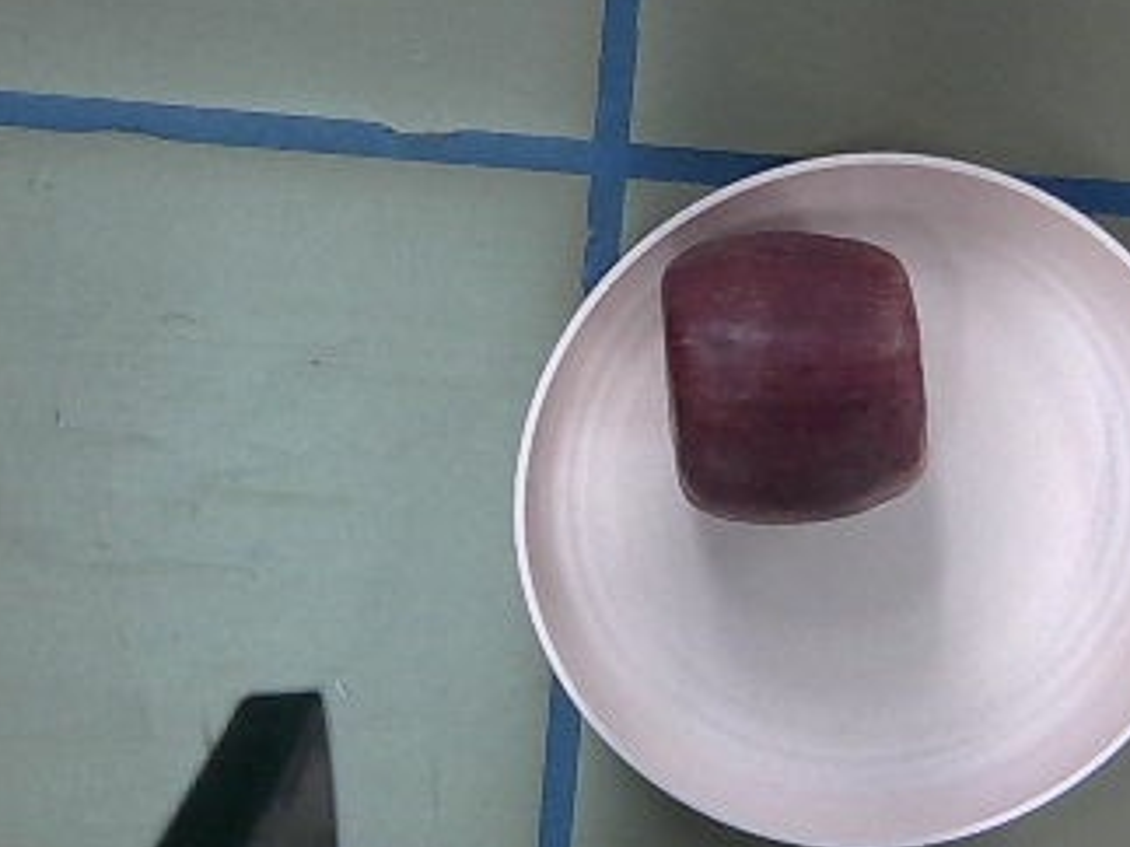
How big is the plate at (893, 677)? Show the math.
Physical size ≈ 19.4 cm
Edges: (620, 754), (1125, 249)
Size in pixels = √((1125 - 620)² + (754 - 249)²) = 714 px
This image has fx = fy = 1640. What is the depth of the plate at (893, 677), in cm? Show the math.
Distance from the camera = focal length × physical size / size in pixels = 1640 × 19.4 / 714 = 44.6 cm
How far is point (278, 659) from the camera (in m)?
0.475
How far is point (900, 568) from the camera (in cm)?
47.0
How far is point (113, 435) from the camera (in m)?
0.462
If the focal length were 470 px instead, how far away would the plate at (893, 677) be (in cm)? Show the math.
Distance from the camera = focal length × physical size / size in pixels = 470 × 19.4 / 714 = 12.8 cm
